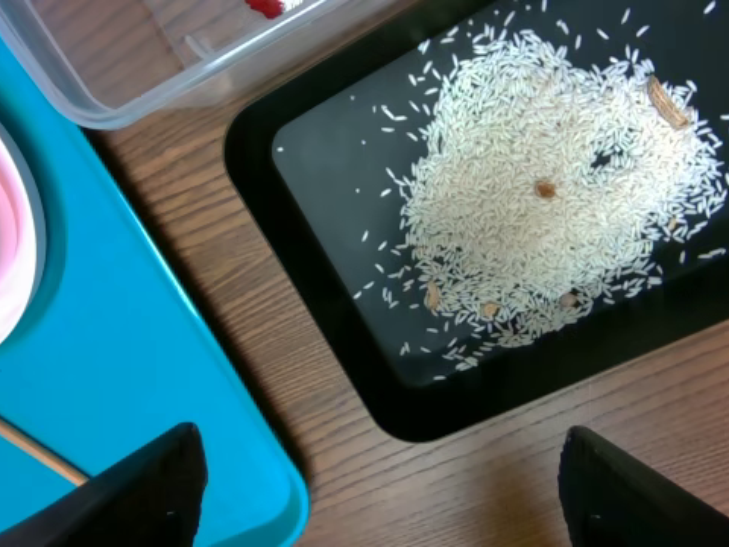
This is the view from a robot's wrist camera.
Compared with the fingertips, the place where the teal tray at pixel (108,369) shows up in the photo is higher.
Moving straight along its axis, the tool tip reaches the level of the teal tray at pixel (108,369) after 17.8 centimeters.
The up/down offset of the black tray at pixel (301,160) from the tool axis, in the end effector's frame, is 1.6 centimeters up.
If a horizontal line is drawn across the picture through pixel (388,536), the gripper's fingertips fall above it.
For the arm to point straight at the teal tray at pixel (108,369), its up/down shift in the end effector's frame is 11.1 centimeters down.
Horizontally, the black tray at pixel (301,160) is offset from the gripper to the left.
